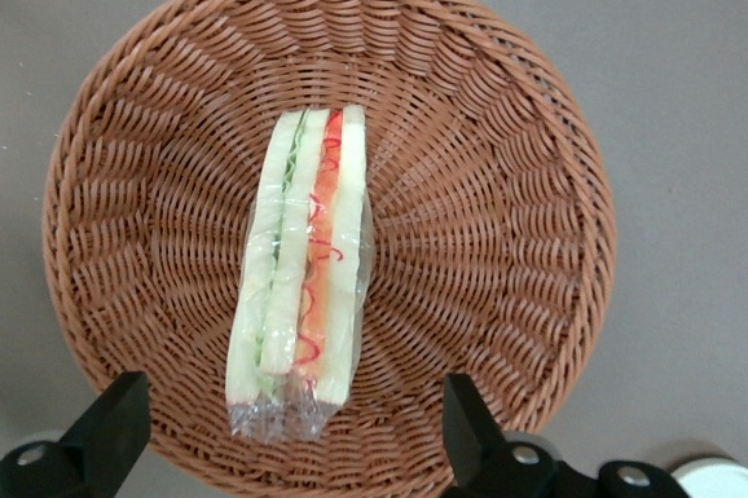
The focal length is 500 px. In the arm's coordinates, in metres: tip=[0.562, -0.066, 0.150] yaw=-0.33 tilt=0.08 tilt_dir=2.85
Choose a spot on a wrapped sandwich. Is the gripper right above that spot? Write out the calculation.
Wrapped sandwich: pixel (306, 259)
Where the gripper would land: (312, 340)
Error right in the image ≈ -0.005 m
Error up in the image ≈ 0.027 m
Image right, in the arm's axes = (cos(yaw), sin(yaw)) = (cos(-0.33), sin(-0.33)) = (0.946, -0.324)
Image up, in the arm's axes = (-sin(yaw), cos(yaw)) = (0.324, 0.946)
Move = error right × image right + error up × image up = -0.005 × (0.946, -0.324) + 0.027 × (0.324, 0.946) = (0.004, 0.027) m
Target = tip + move = (0.562, -0.066) + (0.004, 0.027) = (0.566, -0.039) m
Length of the move = √(0.004² + 0.027²) = 0.027 m
Lined up (within 0.02 m)? 0.027 ≥ 0.02, so no
